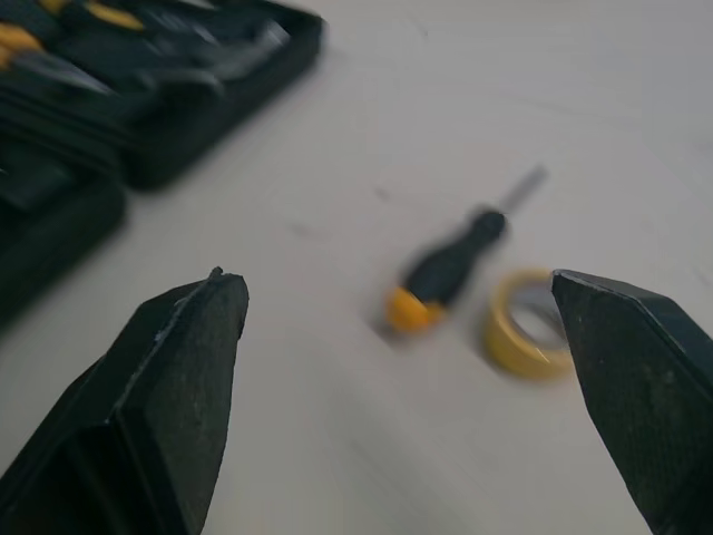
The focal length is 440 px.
What's the range from the camera to the screwdriver at x=452, y=268? No need to be exact. Approximately 20 cm.
What's the range from the camera to the spot at pixel x=198, y=411? No need to be exact. Approximately 7 cm.
What's the range from the camera to the spot at pixel x=623, y=305? No need to be exact. Approximately 7 cm.
What's the range from the camera to the spot at pixel x=294, y=25? No need to be exact. Approximately 34 cm.
What's the range from the camera to the spot at pixel x=127, y=188? No need to be exact. Approximately 23 cm.
What's the range from the camera to the spot at pixel x=609, y=311? No need to be exact. Approximately 8 cm.
From where this photo was taken, how far away is the spot at pixel x=223, y=145? No need to be exact. It's 27 cm away.
